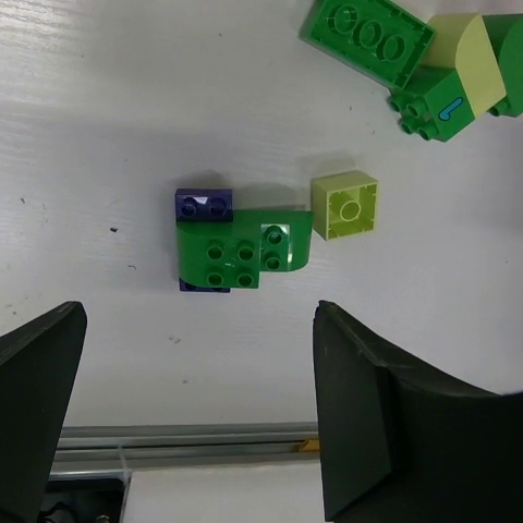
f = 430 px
Question: teleop here, will the lime brick fit between the pads at 80 millimeters open?
1) Yes
2) No
Answer: 1) Yes

Question: What depth does the camera see the metal rail at?
1) 592 millimeters
2) 1666 millimeters
3) 353 millimeters
4) 993 millimeters
Answer: 3) 353 millimeters

